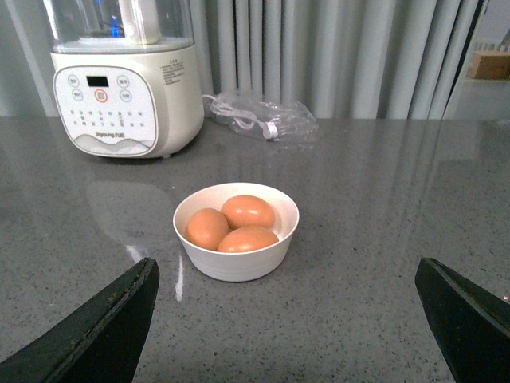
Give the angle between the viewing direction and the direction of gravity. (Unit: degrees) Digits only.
61
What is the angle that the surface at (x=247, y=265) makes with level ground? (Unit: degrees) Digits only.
74
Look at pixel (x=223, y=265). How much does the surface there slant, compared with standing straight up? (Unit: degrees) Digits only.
16
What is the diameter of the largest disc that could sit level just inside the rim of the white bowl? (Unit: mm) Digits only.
111
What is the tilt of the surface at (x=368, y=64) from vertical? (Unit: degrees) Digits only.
5
